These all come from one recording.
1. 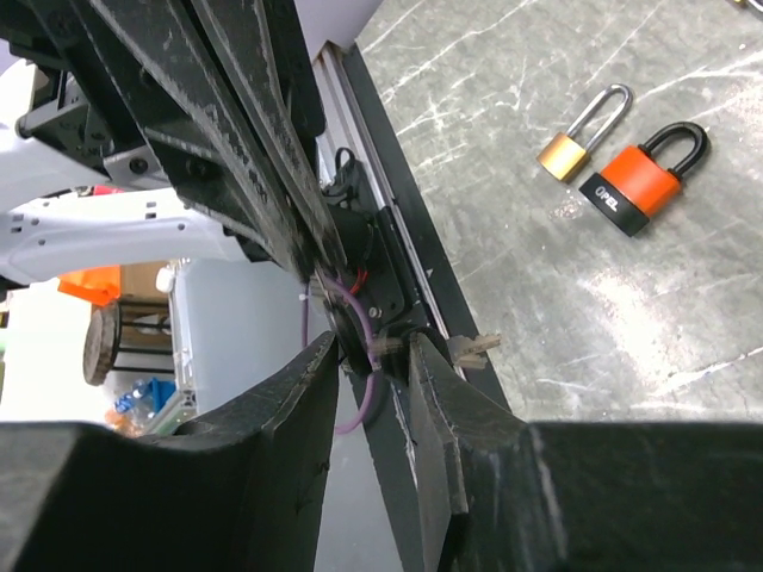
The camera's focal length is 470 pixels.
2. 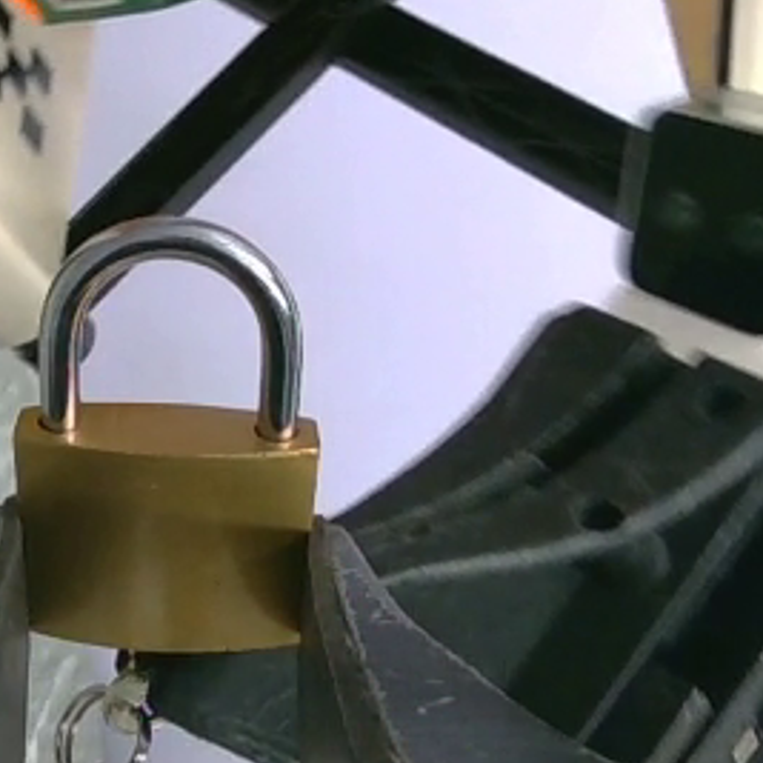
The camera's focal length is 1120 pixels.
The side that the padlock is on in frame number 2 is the left.
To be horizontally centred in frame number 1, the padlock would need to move left.
